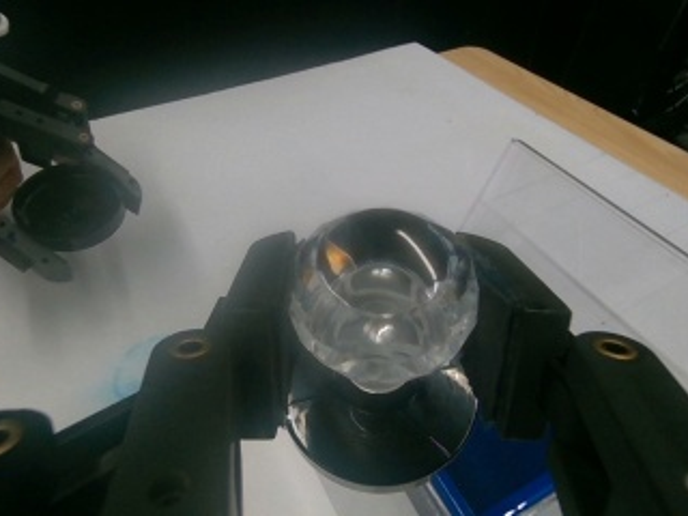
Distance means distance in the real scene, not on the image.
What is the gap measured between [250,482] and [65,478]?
0.169m

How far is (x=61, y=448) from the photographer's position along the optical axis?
2.41 inches

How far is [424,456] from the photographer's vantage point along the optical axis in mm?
91

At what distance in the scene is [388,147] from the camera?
0.406 metres

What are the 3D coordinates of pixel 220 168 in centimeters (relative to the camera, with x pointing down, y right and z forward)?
(-7.4, -10.2, 38.3)

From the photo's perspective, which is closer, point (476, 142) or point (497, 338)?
point (497, 338)

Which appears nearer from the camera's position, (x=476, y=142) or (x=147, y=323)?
(x=147, y=323)

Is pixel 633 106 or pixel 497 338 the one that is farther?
pixel 633 106

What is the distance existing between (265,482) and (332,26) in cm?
117.1

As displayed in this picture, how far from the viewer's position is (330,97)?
467 millimetres

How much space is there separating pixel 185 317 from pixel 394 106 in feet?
0.963

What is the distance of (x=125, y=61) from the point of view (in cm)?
81.6

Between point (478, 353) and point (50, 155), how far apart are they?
28.1 centimetres

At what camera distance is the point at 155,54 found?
33.71 inches

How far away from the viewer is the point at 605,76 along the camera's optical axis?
4.468ft

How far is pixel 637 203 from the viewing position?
35.8 centimetres

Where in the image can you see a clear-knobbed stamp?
(381, 282)

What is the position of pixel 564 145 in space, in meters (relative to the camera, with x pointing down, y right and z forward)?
(-0.099, 0.194, 0.412)
